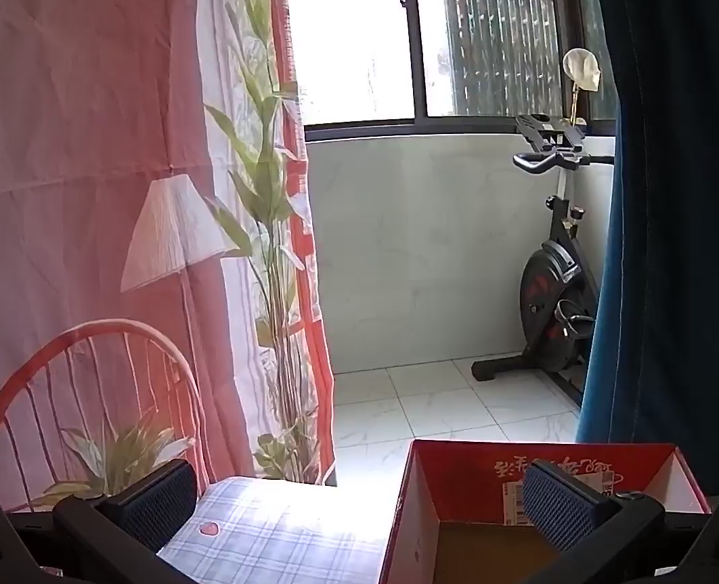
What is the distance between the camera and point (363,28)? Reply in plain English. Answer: The depth is 1961 mm.
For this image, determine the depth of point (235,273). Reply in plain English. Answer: Around 771 mm.
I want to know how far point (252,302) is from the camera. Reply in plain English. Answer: Roughly 833 mm.
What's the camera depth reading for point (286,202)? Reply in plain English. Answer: Depth: 959 mm.
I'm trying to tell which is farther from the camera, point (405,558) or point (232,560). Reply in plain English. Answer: Point (232,560) is further.
